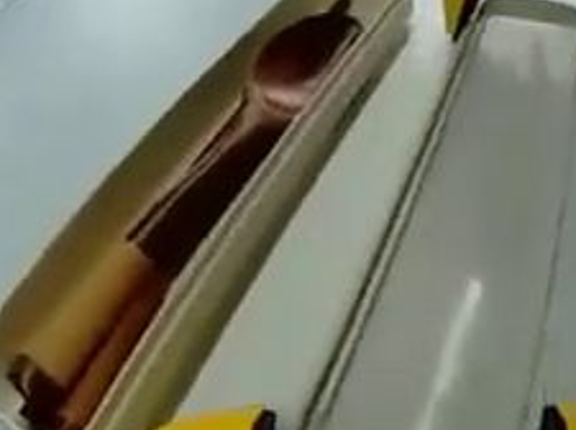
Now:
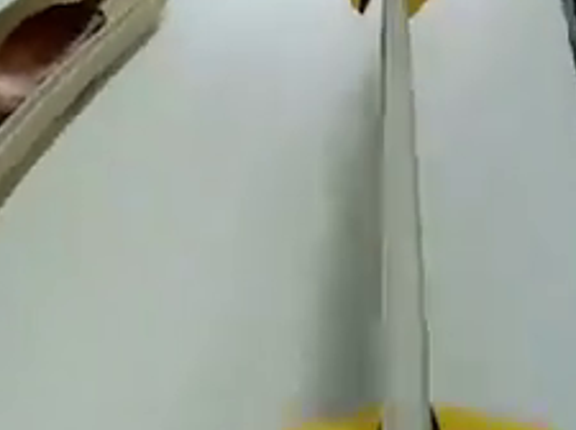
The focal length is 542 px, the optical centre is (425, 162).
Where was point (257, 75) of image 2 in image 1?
[525, 63]
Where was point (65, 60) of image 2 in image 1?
[332, 68]
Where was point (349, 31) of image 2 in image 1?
out of view
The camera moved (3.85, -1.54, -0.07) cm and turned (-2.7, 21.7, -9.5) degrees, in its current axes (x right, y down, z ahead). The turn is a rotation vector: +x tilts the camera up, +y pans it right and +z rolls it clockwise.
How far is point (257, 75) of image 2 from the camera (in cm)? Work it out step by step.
In image 1: (525, 63)
Lens distortion: too large to triangulate
Depth: about 23.4 cm
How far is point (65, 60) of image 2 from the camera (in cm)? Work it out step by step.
In image 1: (332, 68)
Lens distortion: too large to triangulate
Depth: about 16.8 cm
